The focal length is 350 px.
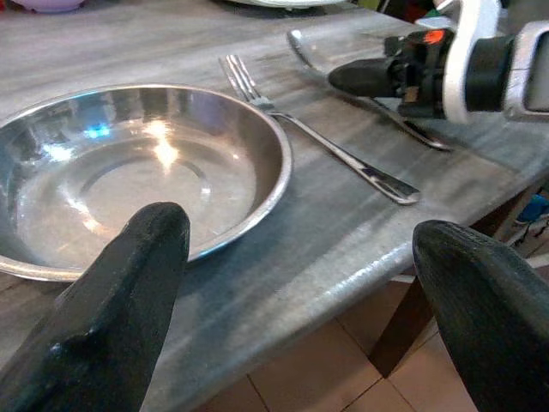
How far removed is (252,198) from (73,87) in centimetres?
21.5

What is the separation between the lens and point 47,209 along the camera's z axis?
0.18 metres

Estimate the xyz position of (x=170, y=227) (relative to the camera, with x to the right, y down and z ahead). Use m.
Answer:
(-0.027, 0.006, 0.086)

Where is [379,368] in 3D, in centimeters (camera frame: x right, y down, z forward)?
(25.2, 40.3, 85.7)

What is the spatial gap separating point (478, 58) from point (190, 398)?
24.2cm

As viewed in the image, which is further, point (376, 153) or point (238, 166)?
point (376, 153)

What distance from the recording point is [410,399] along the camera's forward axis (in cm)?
82.0

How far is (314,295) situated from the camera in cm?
16.0

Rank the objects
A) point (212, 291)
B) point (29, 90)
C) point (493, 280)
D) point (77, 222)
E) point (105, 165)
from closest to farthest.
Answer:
point (493, 280) < point (212, 291) < point (77, 222) < point (105, 165) < point (29, 90)

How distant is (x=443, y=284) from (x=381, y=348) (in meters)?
0.83

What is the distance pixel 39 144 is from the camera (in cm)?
19.5

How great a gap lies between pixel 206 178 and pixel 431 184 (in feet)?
0.47

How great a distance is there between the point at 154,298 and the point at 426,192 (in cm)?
19.1

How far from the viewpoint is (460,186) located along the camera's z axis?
228 millimetres

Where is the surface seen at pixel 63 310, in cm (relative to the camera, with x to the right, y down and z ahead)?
(-3.6, 1.8, 5.9)

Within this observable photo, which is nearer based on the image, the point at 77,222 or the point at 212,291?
the point at 212,291

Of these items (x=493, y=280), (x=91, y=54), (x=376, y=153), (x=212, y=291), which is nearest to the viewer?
(x=493, y=280)

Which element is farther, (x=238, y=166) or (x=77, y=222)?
(x=238, y=166)

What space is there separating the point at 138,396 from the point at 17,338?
99 millimetres

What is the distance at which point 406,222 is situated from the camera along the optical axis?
0.20m

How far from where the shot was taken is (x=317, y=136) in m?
0.26

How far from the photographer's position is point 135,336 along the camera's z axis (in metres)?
0.07

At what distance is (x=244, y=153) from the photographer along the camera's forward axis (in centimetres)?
21.4
